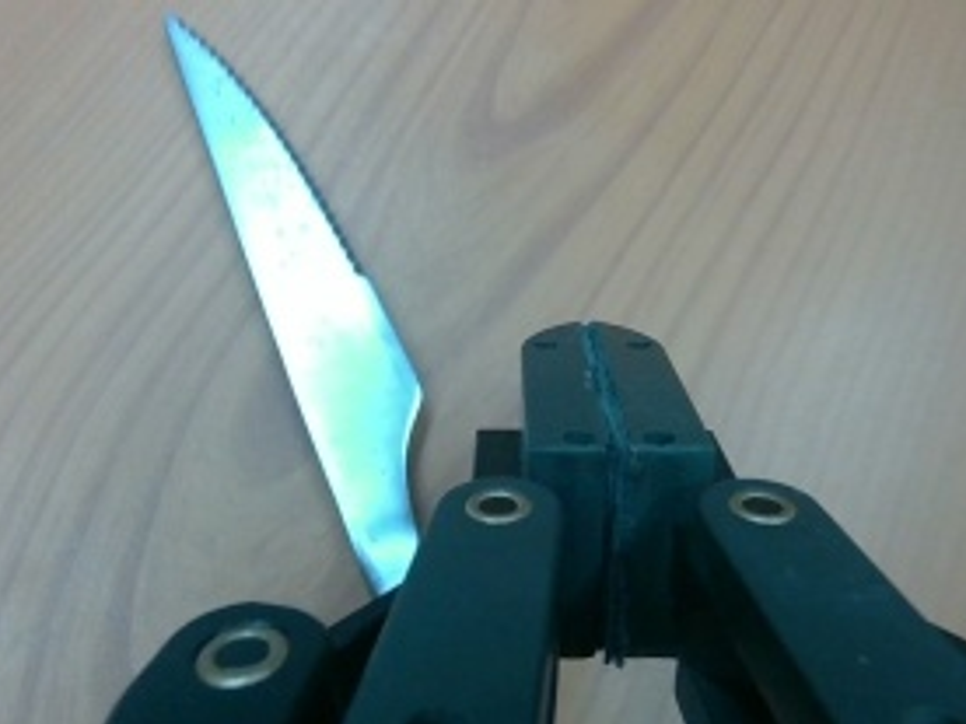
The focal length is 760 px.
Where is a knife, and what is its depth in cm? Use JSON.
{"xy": [355, 379], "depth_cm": 13.9}
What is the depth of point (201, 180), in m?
0.152
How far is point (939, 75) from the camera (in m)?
0.174
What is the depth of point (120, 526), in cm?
13.2
